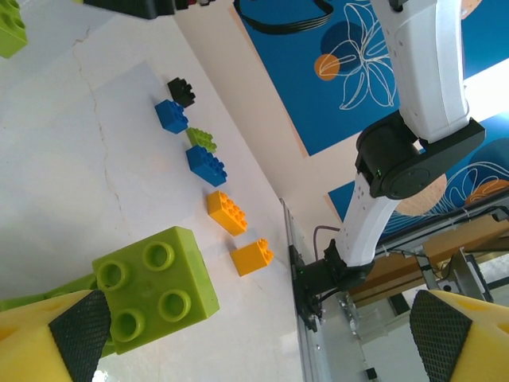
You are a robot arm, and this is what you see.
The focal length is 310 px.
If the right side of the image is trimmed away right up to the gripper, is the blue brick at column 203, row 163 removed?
No
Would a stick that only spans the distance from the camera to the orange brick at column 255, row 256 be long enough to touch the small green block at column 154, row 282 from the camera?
Yes
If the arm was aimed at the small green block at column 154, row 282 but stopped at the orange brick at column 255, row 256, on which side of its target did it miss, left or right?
Right
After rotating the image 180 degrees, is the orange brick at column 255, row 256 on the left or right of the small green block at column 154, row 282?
Left
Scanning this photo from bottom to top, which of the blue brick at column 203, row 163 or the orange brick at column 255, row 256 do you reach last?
The blue brick
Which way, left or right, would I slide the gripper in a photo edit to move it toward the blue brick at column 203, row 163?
Left
